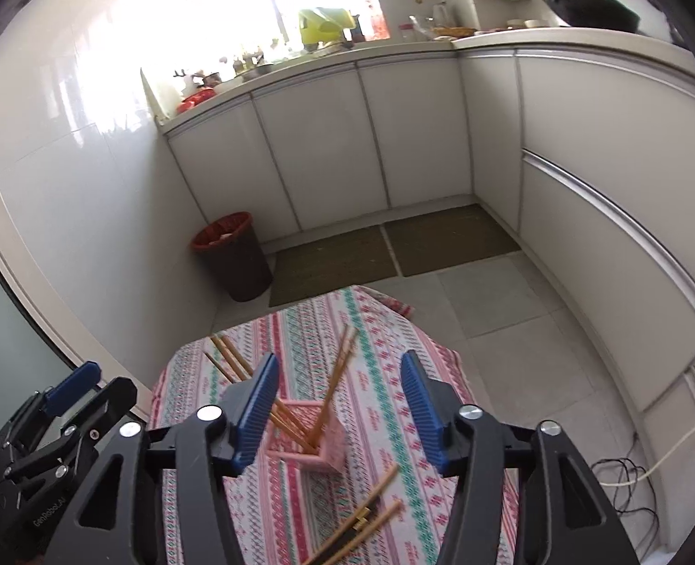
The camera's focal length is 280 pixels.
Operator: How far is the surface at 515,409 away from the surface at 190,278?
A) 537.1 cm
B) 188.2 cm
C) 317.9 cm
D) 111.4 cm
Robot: D
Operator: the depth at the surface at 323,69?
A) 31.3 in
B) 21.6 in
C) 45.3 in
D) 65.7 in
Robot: A
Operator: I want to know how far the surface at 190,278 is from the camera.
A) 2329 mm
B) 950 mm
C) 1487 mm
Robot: B
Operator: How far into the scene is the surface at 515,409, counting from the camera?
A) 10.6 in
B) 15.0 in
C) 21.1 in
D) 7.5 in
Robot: C
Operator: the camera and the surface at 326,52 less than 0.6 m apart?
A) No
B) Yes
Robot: A
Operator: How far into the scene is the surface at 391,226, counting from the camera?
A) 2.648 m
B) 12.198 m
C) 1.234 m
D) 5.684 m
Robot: C
